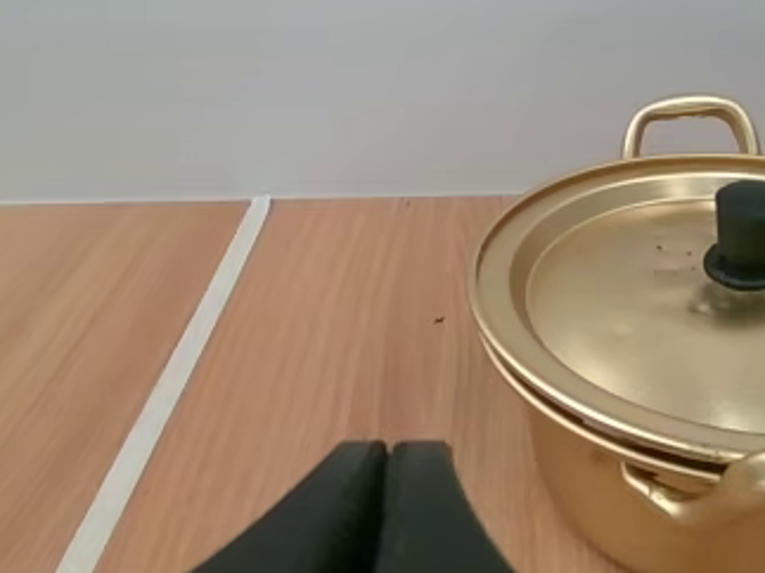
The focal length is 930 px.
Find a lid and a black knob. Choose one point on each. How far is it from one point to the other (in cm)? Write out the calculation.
Lid: pixel (673, 308), depth ≈ 26.8 cm
Black knob: pixel (749, 233), depth ≈ 26.5 cm
Offset in the image plane ≈ 3.0 cm
Depth offset = 26.8 - 26.5 = 0.3 cm
Total distance = √(offset in the image plane² + depth offset²) = √(3.0² + 0.3²) = 3.0 cm
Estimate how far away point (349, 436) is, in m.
0.34
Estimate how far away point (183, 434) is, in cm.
34.1
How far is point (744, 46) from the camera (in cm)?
45.2
